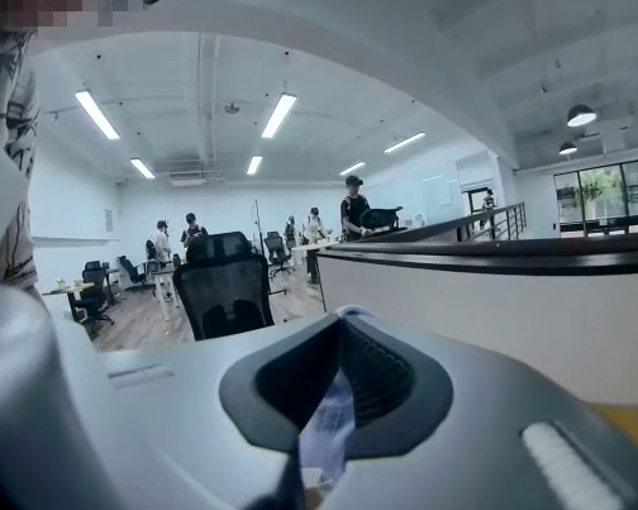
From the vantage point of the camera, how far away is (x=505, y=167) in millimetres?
3017

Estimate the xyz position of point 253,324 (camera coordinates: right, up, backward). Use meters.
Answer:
(-0.370, -0.398, -1.076)

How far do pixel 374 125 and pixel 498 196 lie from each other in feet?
11.422

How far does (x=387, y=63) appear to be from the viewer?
0.847 meters

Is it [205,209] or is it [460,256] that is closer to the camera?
[460,256]

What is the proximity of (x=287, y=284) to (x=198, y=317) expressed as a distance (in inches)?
121.73

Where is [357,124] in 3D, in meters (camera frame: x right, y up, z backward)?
(0.889, 3.169, -3.938)

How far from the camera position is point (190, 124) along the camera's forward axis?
308.1 centimetres

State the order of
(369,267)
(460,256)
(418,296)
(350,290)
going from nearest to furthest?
1. (460,256)
2. (418,296)
3. (369,267)
4. (350,290)

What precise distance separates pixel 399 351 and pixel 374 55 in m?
1.487

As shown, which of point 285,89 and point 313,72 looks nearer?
point 313,72

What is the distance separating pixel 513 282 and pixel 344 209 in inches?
96.42

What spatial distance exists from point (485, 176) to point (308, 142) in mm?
4662

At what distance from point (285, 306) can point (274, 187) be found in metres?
4.003

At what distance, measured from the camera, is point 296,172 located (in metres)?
5.855

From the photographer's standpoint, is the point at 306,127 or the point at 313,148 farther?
the point at 313,148

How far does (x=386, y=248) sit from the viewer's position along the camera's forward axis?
532 mm

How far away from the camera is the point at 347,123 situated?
3.860 metres

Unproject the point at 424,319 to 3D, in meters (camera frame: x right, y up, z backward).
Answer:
(0.230, -0.152, -0.388)

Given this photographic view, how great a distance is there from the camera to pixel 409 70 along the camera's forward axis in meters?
0.888

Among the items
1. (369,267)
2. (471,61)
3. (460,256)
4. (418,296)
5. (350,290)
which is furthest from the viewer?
(471,61)

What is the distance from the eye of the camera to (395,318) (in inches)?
18.51

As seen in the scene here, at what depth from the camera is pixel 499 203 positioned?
9.918 ft
